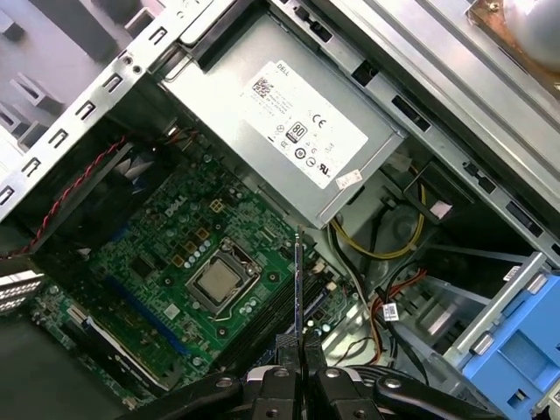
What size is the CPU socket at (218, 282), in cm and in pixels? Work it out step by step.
Physical span ≈ 6.6 cm
Edge pixels: (200, 303), (246, 253)
Span in the image = √((246 − 200)² + (303 − 253)²) = 68 px
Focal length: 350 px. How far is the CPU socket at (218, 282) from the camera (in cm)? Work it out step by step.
Distance = focal length × physical span ÷ span in the image = 350 × 6.6 ÷ 68 = 34.0 cm
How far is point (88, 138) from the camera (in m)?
0.209
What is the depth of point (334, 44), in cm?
20.4
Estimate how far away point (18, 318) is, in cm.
33.9
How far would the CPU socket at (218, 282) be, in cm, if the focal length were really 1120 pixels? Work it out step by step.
Distance = focal length × physical span ÷ span in the image = 1120 × 6.6 ÷ 68 = 108.7 cm
